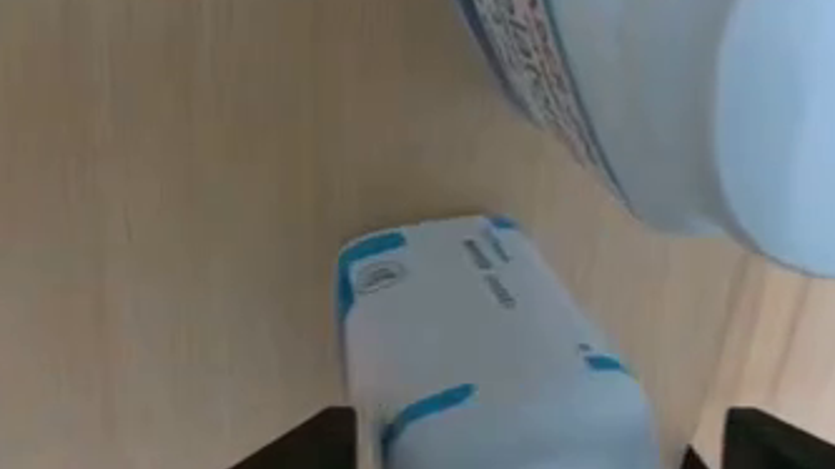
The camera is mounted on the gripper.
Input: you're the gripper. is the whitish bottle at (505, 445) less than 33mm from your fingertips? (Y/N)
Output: Y
